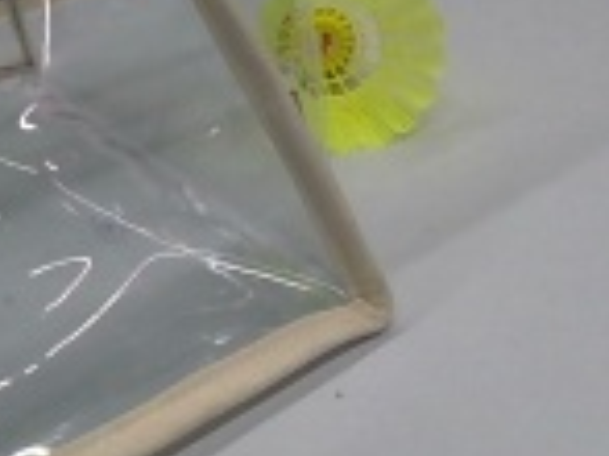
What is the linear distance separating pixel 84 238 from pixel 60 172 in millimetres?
47

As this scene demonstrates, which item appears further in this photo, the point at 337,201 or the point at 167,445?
the point at 337,201

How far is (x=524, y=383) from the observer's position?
202mm

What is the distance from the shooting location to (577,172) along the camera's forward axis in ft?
0.915

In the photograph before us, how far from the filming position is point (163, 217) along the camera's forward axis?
0.275 meters

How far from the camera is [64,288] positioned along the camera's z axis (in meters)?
0.246

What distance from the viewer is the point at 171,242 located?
0.263m

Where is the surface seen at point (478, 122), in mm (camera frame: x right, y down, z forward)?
(61, -37, 314)

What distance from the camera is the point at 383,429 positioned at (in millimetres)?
193

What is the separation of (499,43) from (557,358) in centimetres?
19.9

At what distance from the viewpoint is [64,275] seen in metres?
0.251

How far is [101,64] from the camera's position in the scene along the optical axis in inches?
15.25

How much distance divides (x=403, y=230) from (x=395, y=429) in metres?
0.079

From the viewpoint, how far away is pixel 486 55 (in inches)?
14.30

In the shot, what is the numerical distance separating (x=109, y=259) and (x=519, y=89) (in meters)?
0.166

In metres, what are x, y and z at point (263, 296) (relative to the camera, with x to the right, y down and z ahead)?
(-0.011, 0.018, 0.237)

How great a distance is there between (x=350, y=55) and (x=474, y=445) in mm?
161

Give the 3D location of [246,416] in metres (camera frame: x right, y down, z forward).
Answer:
(-0.013, 0.041, 0.200)

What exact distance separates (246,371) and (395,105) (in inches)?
5.41
